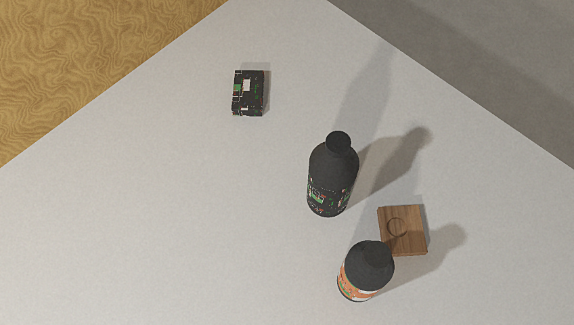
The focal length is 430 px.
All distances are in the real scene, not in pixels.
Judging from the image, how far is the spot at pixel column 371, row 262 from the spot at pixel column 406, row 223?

about 0.19m

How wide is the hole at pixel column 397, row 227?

about 0.03m

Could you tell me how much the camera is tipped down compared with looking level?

about 65°

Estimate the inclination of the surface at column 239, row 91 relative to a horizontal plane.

about 0°

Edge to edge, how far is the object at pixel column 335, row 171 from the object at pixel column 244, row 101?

about 0.15m

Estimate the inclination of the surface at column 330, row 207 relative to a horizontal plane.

about 90°

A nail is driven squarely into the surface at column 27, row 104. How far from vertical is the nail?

about 90°

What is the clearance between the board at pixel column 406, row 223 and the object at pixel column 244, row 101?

about 0.25m

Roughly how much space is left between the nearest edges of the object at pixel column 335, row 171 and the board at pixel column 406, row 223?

about 0.05m

